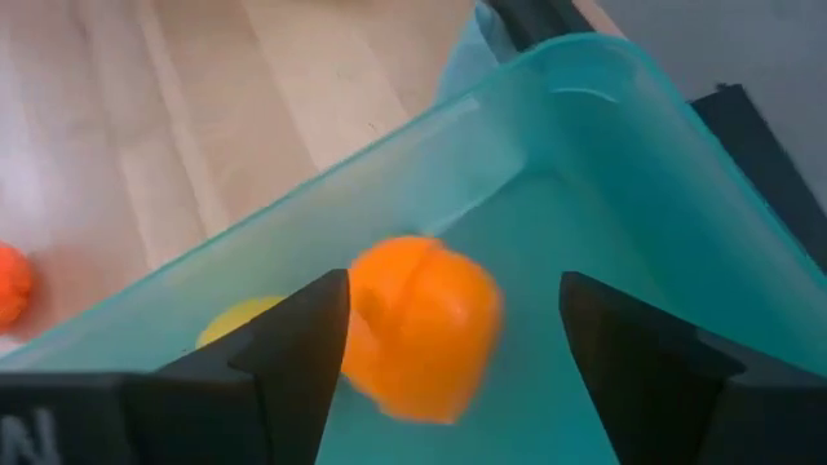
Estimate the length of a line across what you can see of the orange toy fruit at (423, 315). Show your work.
Physical span ≈ 5.5 cm
Opposite edges: (415, 419), (429, 238)
Span in the image = √((429 − 415)² + (419 − 238)²) = 182 px
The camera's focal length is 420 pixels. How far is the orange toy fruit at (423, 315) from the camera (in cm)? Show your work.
Distance from the camera = focal length × physical span ÷ span in the image = 420 × 5.5 ÷ 182 = 12.7 cm
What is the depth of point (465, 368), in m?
0.121
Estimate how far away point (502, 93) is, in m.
0.117
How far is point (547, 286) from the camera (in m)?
0.153
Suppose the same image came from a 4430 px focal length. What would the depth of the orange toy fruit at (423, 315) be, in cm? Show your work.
Distance from the camera = focal length × physical span ÷ span in the image = 4430 × 5.5 ÷ 182 = 133.9 cm
